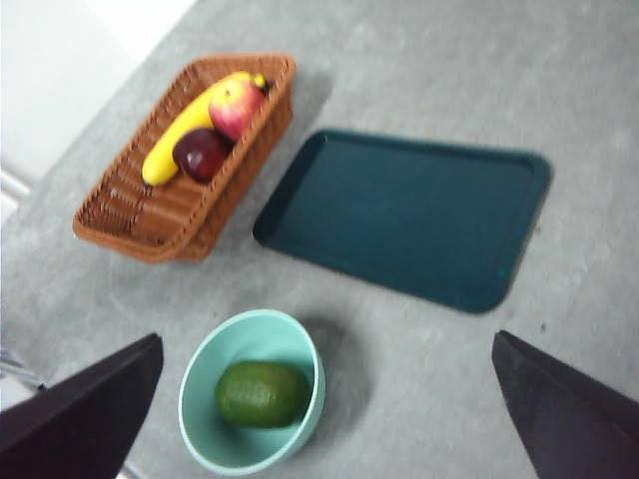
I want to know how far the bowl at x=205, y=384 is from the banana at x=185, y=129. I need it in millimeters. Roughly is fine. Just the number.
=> 329
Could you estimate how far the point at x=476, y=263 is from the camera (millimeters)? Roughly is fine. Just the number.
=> 376
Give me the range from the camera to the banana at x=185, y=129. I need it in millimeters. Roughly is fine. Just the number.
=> 560
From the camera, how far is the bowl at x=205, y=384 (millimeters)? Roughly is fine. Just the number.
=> 366
